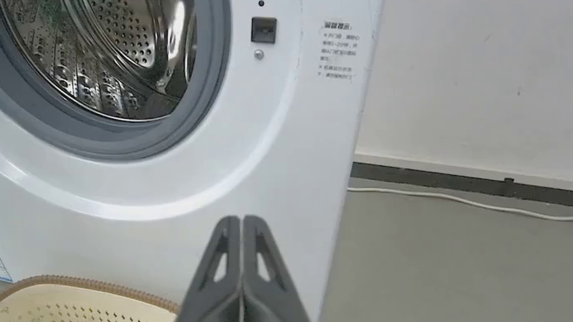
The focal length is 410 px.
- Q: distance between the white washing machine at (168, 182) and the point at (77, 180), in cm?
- Approximately 13.4 cm.
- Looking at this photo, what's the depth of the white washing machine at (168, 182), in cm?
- The depth is 47.9 cm.
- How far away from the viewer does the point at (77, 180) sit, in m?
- Roughly 0.503 m from the viewpoint.
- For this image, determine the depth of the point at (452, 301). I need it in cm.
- I'd estimate 73.3 cm.
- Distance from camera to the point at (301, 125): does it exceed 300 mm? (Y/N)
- Y
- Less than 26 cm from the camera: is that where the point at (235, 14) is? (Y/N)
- N
